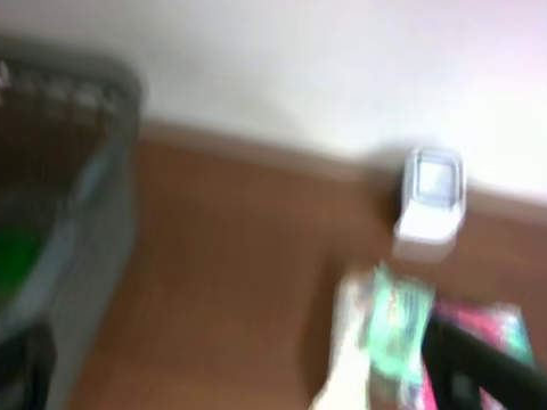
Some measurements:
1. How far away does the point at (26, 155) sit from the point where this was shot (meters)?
0.463 meters
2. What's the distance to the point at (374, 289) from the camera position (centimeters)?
54.2 centimeters
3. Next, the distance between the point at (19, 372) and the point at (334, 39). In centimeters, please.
52.9 centimeters
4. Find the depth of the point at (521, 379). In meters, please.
0.067 meters
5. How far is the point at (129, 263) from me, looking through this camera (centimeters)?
54.5 centimeters
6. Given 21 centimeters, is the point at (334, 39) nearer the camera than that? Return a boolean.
false
